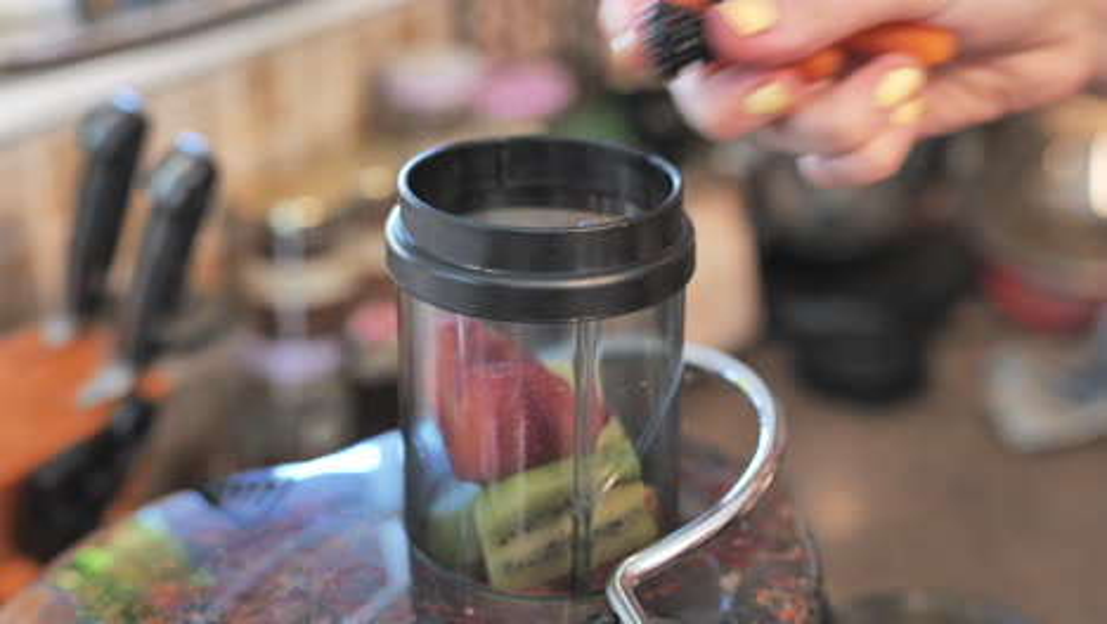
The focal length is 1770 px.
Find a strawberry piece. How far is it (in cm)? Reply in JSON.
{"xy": [500, 405], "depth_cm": 49.1}
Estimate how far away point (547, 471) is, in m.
0.500
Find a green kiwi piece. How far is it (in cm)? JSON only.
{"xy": [557, 542], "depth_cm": 50.7}
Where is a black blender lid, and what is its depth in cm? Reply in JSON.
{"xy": [540, 230], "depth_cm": 45.8}
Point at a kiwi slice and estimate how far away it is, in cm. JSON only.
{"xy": [547, 516], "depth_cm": 50.3}
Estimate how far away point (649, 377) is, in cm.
50.5
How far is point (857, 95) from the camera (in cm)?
52.4
